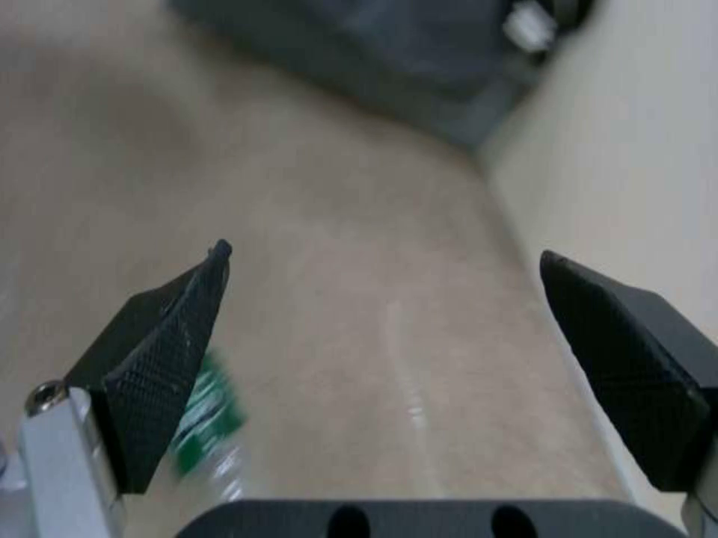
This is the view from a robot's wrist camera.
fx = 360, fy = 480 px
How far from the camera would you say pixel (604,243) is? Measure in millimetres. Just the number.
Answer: 680
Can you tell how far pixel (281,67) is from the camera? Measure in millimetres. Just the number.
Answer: 594
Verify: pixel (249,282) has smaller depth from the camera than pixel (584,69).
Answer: Yes
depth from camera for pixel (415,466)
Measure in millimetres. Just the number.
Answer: 377
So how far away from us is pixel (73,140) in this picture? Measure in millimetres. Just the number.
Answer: 348
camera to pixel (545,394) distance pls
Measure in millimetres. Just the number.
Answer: 546
